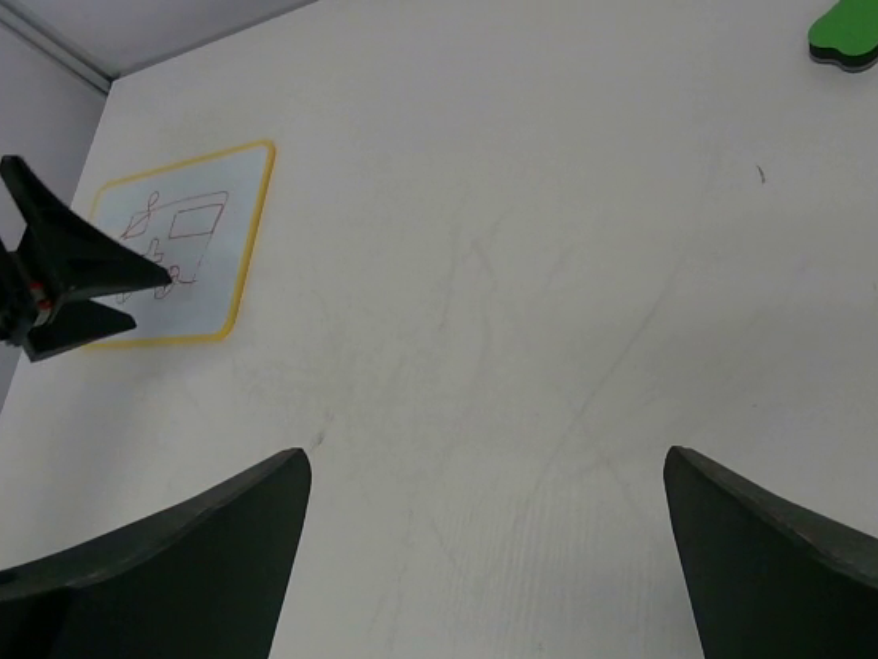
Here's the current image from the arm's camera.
Operator question: is the green eraser block at column 850, row 35 to the gripper's left in this view? Reply YES or NO. -> NO
Ignoring left-right and up-down, how far ahead of the fingers along the approach axis is the green eraser block at column 850, row 35? (in cm) Round it. Answer in a sentence. -> Along the tool axis, the green eraser block at column 850, row 35 sits beyond the tool tip by 30 centimetres.
